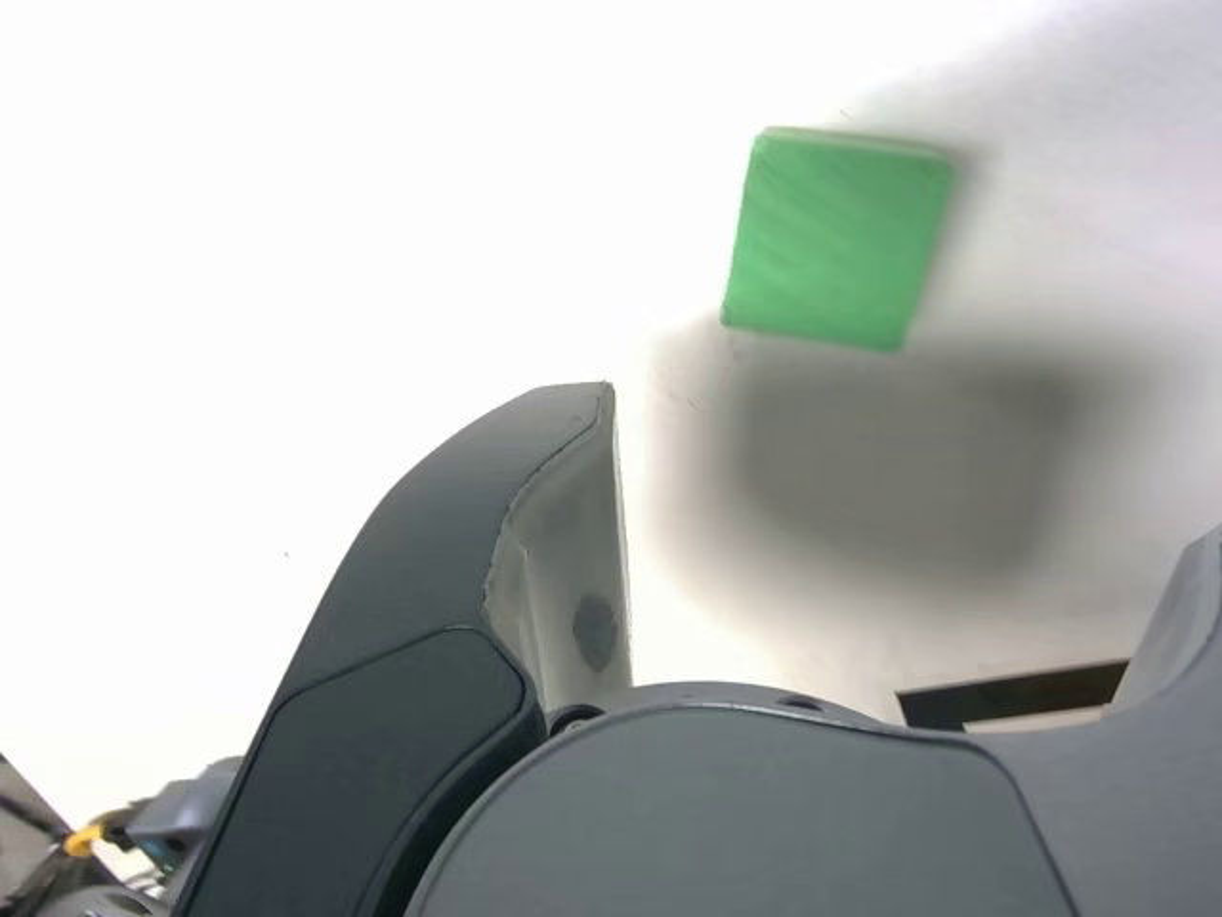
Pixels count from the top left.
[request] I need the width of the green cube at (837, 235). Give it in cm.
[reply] It measures about 4.7cm.
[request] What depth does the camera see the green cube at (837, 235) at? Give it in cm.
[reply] It's roughly 18.2cm from the lens.
